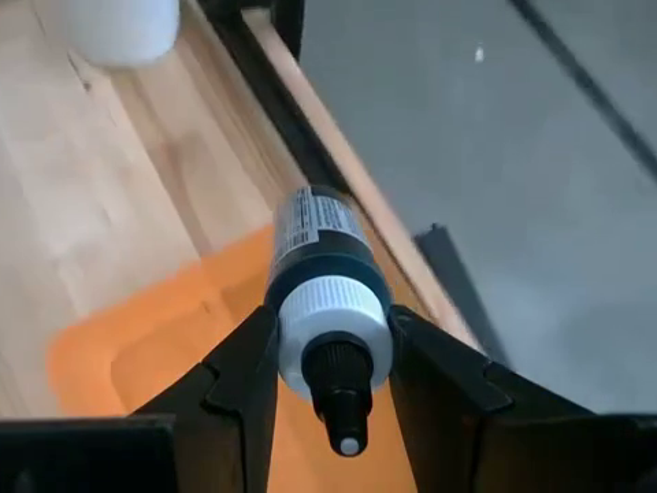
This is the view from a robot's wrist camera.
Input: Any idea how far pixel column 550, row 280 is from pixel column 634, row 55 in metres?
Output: 0.89 meters
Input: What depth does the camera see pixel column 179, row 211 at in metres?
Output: 0.31 meters
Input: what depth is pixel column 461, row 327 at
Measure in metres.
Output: 0.31 meters
